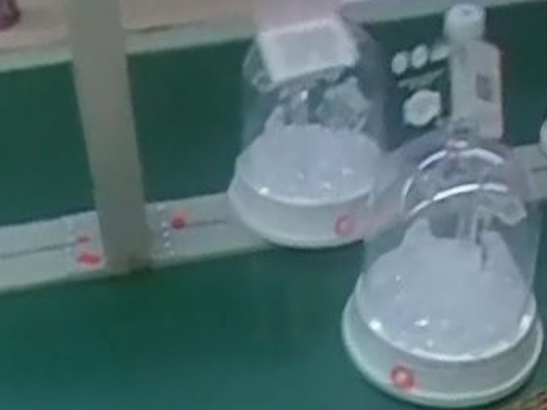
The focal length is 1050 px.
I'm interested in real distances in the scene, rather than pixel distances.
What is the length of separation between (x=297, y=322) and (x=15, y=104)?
36.5 cm

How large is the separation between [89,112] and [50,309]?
238 mm

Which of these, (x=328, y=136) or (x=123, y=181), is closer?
(x=123, y=181)

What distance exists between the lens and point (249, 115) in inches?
36.72

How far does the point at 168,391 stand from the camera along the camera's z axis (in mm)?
1083

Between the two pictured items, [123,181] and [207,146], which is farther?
[207,146]

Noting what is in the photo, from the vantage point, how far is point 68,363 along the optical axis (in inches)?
41.09

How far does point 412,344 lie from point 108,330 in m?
0.343

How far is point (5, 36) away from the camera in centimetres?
135.9

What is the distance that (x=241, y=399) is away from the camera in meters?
1.086

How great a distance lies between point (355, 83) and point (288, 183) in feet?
0.362

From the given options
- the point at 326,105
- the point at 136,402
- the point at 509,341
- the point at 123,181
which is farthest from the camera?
the point at 136,402

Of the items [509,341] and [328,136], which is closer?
[509,341]

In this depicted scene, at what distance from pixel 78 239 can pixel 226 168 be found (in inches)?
6.13

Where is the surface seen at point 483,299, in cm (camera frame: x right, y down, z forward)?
(15.8, 7.1, 79.7)

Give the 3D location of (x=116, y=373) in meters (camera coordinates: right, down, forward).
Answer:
(-0.156, 0.168, 1.059)

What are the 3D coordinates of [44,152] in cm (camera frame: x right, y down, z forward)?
(-23.9, -5.5, 109.5)

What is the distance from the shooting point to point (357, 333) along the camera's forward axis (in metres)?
0.819

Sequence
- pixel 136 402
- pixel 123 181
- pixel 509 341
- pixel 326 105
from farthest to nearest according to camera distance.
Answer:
pixel 136 402
pixel 326 105
pixel 123 181
pixel 509 341

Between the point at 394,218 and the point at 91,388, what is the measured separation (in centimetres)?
40.3

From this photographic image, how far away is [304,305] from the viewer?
97.7cm

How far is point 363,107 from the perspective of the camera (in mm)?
971

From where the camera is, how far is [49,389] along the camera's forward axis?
1.064 metres
